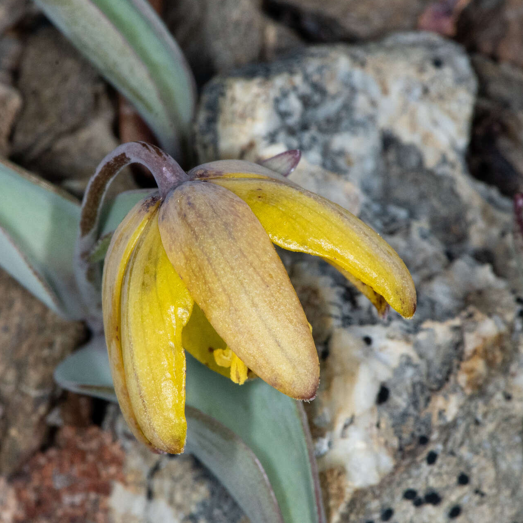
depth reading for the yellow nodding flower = 3 in
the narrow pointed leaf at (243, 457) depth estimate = 4 in
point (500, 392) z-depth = 4 in
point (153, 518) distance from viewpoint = 4 in
